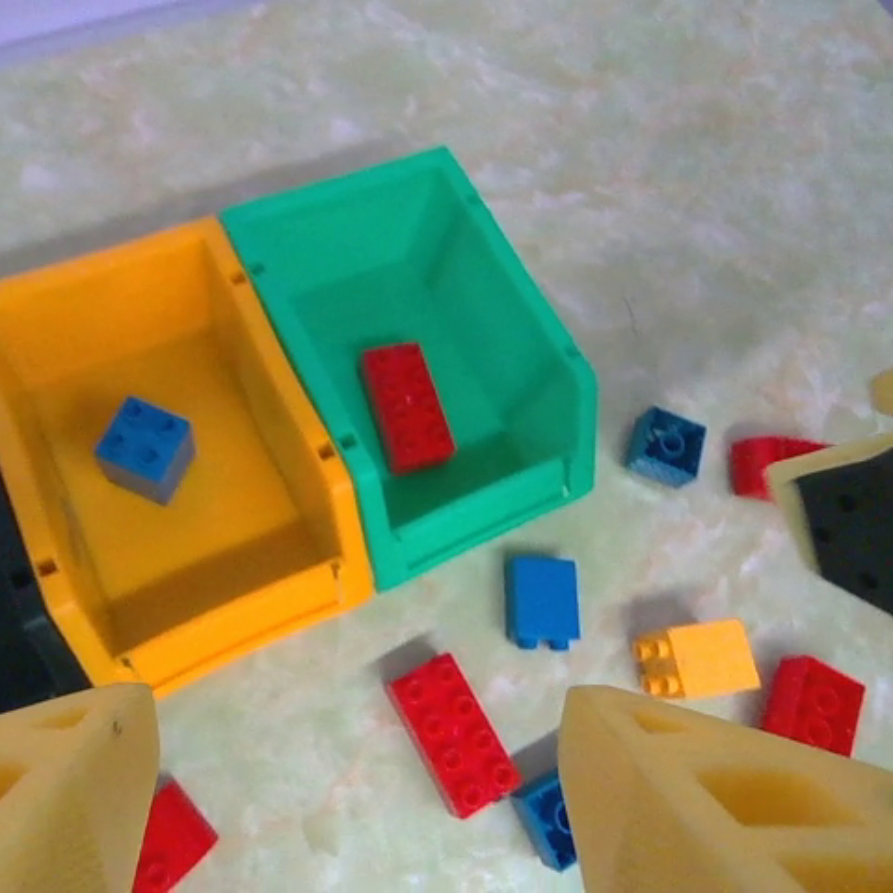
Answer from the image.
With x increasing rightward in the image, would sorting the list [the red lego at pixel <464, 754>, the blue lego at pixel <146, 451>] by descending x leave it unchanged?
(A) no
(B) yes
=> B
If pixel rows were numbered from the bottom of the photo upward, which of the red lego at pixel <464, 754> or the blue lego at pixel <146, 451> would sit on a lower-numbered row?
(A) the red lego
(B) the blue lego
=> A
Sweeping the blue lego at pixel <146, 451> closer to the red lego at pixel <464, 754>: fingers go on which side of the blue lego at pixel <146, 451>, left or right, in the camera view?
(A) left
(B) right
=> A
